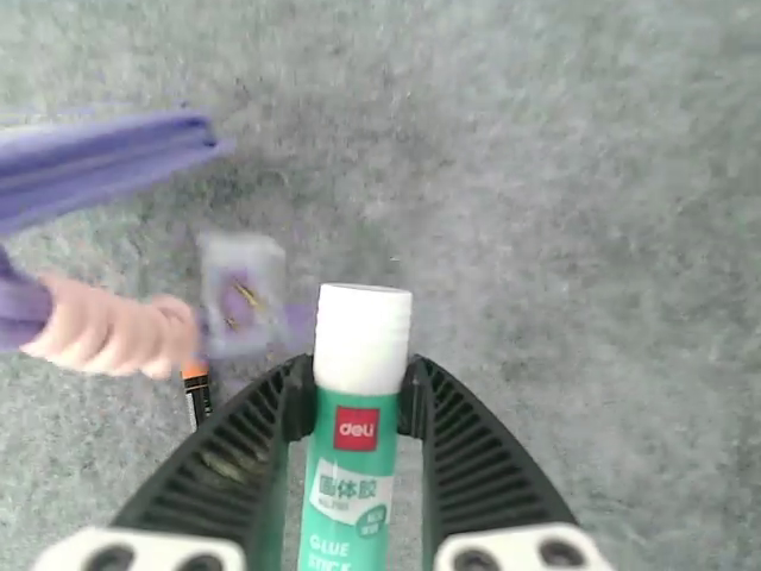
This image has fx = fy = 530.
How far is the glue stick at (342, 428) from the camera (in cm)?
12.1
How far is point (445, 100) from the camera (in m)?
0.254
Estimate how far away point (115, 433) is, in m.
0.260
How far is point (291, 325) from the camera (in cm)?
25.2
